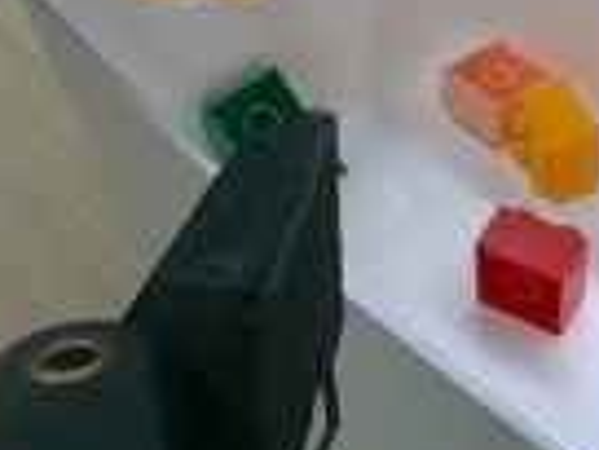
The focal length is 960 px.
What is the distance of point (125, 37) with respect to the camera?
0.306 m

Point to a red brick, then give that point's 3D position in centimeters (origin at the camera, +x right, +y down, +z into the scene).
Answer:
[530,266], at (7.2, 1.3, 29.3)

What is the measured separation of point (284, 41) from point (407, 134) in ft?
0.213

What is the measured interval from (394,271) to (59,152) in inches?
5.99

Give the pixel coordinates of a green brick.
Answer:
[253, 121]

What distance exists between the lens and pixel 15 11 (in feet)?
1.544

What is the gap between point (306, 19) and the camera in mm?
349

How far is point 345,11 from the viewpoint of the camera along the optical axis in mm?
358

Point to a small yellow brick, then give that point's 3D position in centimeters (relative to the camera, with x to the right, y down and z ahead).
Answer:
(552, 134), at (8.9, -3.1, 32.6)

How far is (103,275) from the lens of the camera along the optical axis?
36.4 centimetres

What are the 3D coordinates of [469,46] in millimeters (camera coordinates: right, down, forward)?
(69, -72, 379)

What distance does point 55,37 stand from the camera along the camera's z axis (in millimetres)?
230

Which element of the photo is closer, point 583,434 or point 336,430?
point 336,430

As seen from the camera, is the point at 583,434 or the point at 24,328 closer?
the point at 583,434

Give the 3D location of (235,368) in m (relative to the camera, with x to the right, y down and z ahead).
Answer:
(-0.004, 0.009, 0.068)

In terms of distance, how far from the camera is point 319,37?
357 millimetres

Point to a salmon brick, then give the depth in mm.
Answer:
(495, 90), 352 mm

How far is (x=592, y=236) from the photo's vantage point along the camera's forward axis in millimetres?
334

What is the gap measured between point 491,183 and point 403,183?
1.32 inches

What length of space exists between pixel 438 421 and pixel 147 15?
18.4 cm
